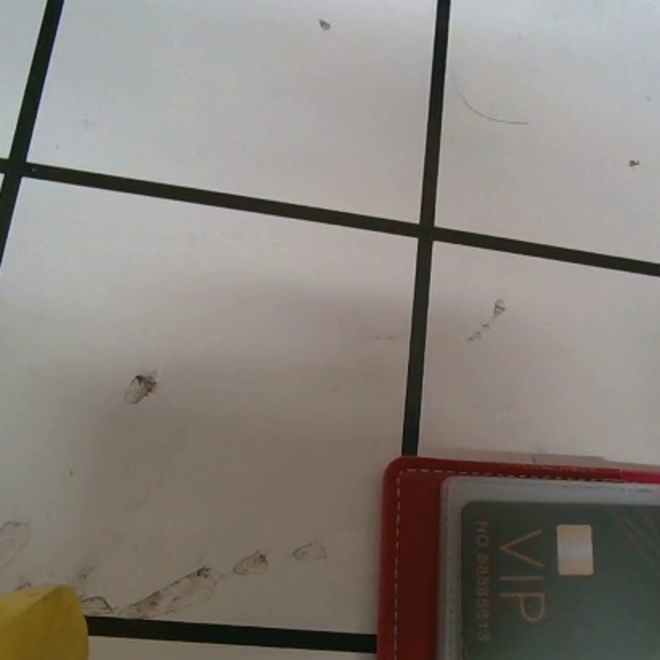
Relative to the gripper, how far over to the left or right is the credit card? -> 1.6 inches to the right
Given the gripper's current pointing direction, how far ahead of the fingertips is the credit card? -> about 1.2 inches
